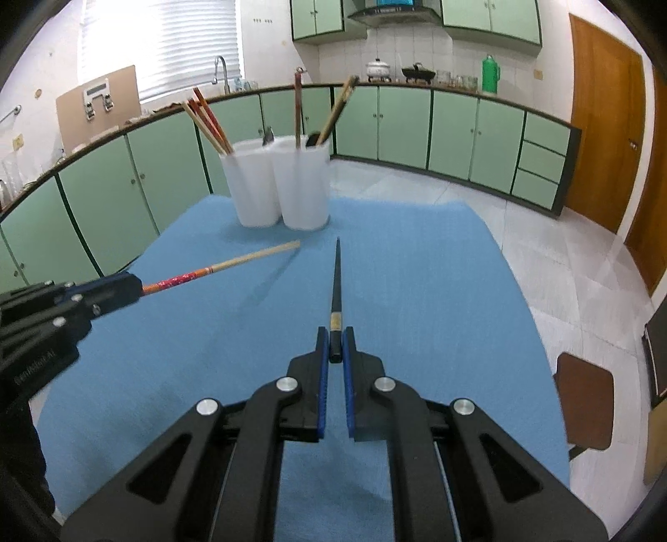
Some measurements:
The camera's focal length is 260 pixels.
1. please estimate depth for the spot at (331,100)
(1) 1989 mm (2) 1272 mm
(1) 1989 mm
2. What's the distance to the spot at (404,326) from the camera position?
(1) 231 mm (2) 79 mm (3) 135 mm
(1) 231 mm
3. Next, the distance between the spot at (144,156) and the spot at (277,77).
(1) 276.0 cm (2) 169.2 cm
(2) 169.2 cm
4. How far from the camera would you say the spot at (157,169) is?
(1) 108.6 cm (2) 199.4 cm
(1) 108.6 cm
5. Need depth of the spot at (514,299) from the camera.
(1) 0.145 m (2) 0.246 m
(2) 0.246 m
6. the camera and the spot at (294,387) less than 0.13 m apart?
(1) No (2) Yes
(2) Yes
